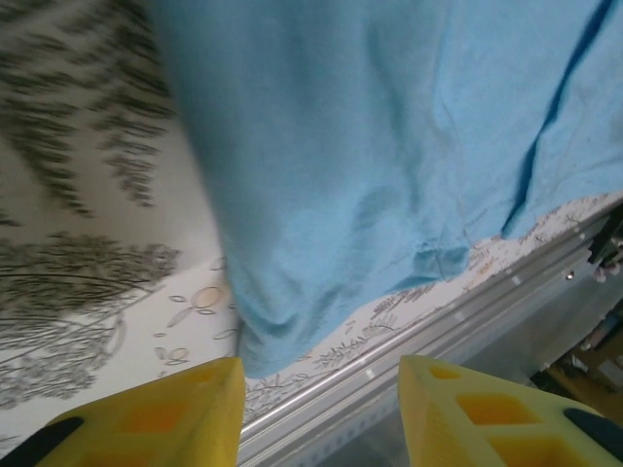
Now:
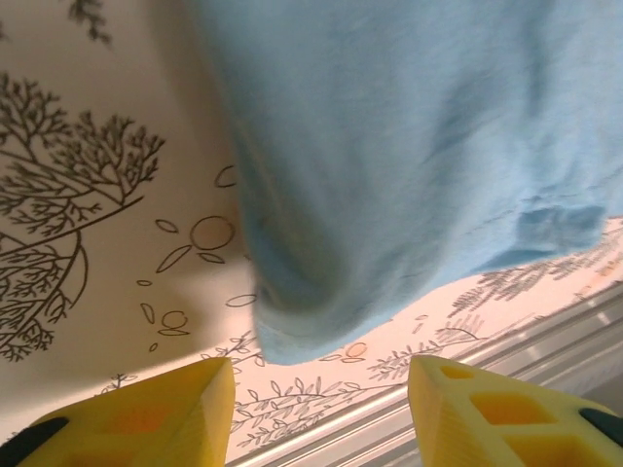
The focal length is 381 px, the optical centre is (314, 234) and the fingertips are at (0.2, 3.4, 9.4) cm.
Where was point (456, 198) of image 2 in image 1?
[370, 255]
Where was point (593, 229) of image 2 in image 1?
[461, 262]
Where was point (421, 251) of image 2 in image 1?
[350, 288]
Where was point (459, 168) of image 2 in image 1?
[372, 240]
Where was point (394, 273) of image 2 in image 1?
[332, 306]
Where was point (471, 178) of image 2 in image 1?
[380, 243]
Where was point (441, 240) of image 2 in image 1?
[363, 282]
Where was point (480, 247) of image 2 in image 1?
[389, 278]
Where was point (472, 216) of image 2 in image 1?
[382, 261]
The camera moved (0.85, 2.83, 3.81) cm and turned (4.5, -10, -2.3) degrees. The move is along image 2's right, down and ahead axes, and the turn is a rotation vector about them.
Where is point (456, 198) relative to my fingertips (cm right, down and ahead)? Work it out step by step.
Match in image 1: (370, 255)
Lens distortion: small
Corrected for the turn = (370, 255) rotated by (-4.5, 10, 2.3) degrees = (440, 291)
Disparity in y = 291 - 198 = 93 px
Pixels from centre = 291 - 234 = 57 px
Depth = (focal length · move down - pixels from centre · move ahead) / disparity = (381 · 2.83 - 57 · 3.81) / 93 = (1078.23 - 217.17) / 93 = 861.06 / 93 = 9.3 cm
Right of the camera = (x - centre x) · depth / focal length = (456 - 314) · 9.3 / 381 = 3.5 cm
Down from the camera = (y - centre y) · depth / focal length = (198 - 234) · 9.3 / 381 = -0.9 cm
Offset = (right, down, depth) - fingertips = (3.5, -0.9, 9.3) - (0.2, 3.4, 9.4) = (3.3, -4.3, -0.1) cm
Between the fingers? no
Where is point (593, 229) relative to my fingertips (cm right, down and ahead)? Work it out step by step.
Match in image 1: (461, 262)
Lens distortion: small
Corrected for the turn = (461, 262) rotated by (-4.5, 10, 2.3) degrees = (544, 304)
Disparity in y = 304 - 229 = 75 px
Pixels from centre = 304 - 234 = 70 px
Depth = (focal length · move down - pixels from centre · move ahead) / disparity = (381 · 2.83 - 70 · 3.81) / 75 = (1078.23 - 266.7) / 75 = 811.53 / 75 = 10.8 cm
Right of the camera = (x - centre x) · depth / focal length = (593 - 314) · 10.8 / 381 = 7.9 cm
Down from the camera = (y - centre y) · depth / focal length = (229 - 234) · 10.8 / 381 = -0.1 cm
Offset = (right, down, depth) - fingertips = (7.9, -0.1, 10.8) - (0.2, 3.4, 9.4) = (7.7, -3.5, 1.4) cm
Between the fingers? no
